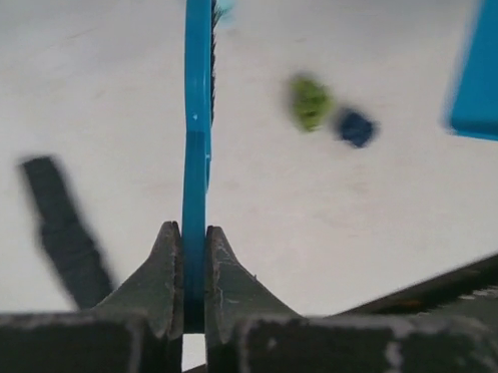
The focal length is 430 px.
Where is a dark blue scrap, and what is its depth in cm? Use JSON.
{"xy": [357, 128], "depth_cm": 36.8}
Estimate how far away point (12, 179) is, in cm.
36.6
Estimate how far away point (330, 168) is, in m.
0.378
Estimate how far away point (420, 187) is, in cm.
38.5
